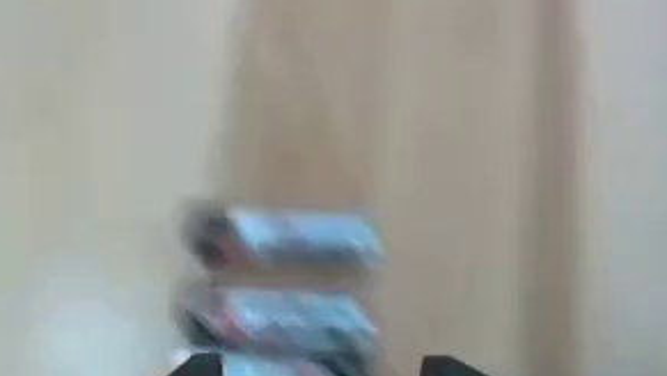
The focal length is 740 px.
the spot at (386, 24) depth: 23.5 cm
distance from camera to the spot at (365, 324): 19.6 cm
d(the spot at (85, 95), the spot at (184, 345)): 8.1 cm
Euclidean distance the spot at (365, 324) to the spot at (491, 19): 10.3 cm
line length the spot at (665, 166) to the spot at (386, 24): 9.1 cm
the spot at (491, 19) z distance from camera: 23.7 cm
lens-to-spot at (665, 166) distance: 22.7 cm
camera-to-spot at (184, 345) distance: 20.1 cm
